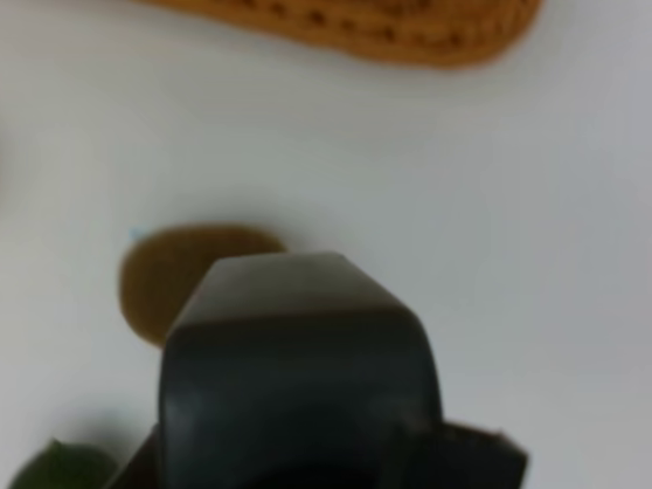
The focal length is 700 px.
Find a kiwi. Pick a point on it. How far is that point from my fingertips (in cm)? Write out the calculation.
Where the fingertips would meet: pixel (304, 463), depth ≈ 12.0 cm
Kiwi: pixel (167, 264), depth ≈ 28.8 cm
Forward = object depth − fingertip depth = 28.8 − 12.0 = 16.8 cm
Right of the fingertips ≈ -4.9 cm
Down from the fingertips ≈ -3.8 cm
Distance = √(forward² + right² + down²) = √(16.8² + (-4.9)² + (-3.8)²) = 17.9 cm
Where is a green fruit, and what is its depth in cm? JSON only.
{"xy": [59, 483], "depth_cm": 28.1}
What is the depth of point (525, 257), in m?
0.325
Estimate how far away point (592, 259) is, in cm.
32.4
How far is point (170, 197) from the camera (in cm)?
32.8
